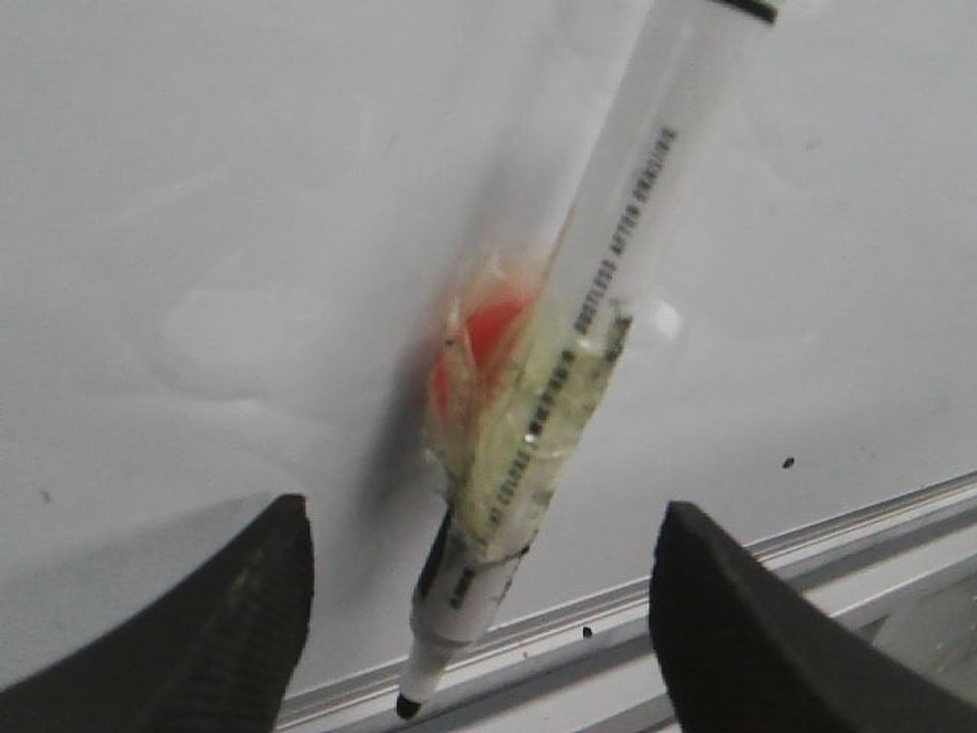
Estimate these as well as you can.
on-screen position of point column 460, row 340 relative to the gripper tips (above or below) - above
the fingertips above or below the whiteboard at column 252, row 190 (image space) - below
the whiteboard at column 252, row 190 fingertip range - 63 millimeters
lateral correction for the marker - right 7 millimeters
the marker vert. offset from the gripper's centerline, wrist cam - up 32 millimeters
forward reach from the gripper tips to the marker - 6 millimeters
